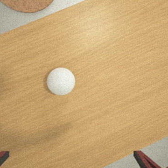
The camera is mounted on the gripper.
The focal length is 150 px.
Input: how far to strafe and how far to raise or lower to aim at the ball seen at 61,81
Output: left 2.3 cm, then up 5.3 cm
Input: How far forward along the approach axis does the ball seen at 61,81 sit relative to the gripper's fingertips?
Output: 9.4 cm
